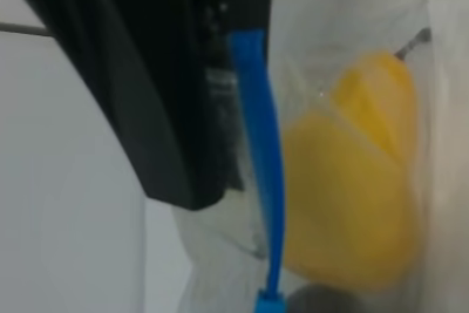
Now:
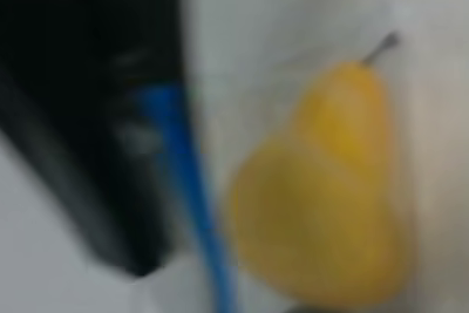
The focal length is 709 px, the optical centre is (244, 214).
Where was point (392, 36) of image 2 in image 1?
[426, 31]
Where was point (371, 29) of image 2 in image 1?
[406, 22]
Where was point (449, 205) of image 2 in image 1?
[465, 201]
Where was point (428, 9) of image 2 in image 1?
[466, 7]
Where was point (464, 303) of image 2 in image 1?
out of view
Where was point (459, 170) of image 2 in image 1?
out of view
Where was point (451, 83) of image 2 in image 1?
out of view
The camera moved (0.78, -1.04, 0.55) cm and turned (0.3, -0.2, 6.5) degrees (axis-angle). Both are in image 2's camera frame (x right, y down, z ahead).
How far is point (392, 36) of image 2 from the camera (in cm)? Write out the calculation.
Match in image 1: (426, 31)
Lens distortion: small
With the camera's turn undone = (426, 31) rotated by (-0.3, 0.2, -6.5) degrees = (407, 15)
Disparity in y = 15 - 36 = -21 px
Pixels from centre = 15 - 214 = -199 px
Depth = (focal length * move down - pixels from centre * move ahead) / disparity = (709 * (-1.04) - (-199) * 0.55) / (-21) = (-737.36 - (-109.45)) / (-21) = -627.91 / (-21) = 29.9 cm
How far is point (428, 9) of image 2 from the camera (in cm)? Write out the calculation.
Match in image 1: (466, 7)
Lens distortion: small
With the camera's turn undone = (466, 7) rotated by (-0.3, 0.2, -6.5) degrees = (444, -13)
Disparity in y = -13 - 9 = -22 px
Pixels from centre = -13 - 214 = -227 px
Depth = (focal length * move down - pixels from centre * move ahead) / disparity = (709 * (-1.04) - (-227) * 0.55) / (-22) = (-737.36 - (-124.85)) / (-22) = -612.51 / (-22) = 27.8 cm
